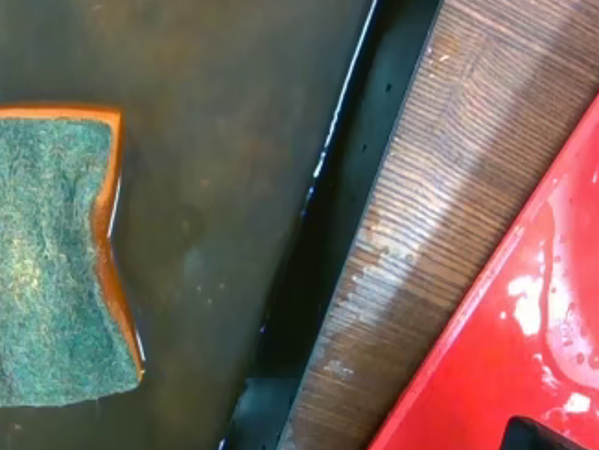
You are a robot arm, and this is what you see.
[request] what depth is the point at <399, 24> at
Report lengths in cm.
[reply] 20.5 cm
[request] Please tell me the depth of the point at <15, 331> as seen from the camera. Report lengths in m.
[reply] 0.173 m
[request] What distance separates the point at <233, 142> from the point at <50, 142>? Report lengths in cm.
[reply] 6.7 cm
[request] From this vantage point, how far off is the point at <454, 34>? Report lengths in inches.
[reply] 9.3 in
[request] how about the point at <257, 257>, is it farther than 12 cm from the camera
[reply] yes
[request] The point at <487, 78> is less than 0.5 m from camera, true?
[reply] yes
